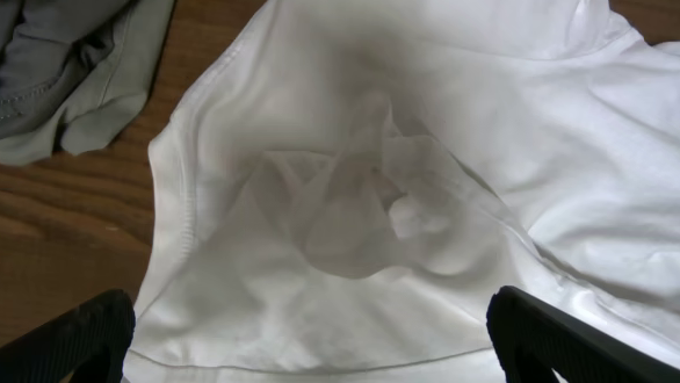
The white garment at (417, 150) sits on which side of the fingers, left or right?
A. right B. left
A.
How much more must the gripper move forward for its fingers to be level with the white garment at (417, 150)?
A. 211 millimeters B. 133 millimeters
B.
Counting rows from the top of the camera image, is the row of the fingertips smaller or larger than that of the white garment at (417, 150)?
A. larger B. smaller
A.
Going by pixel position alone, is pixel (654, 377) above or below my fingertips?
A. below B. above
A.
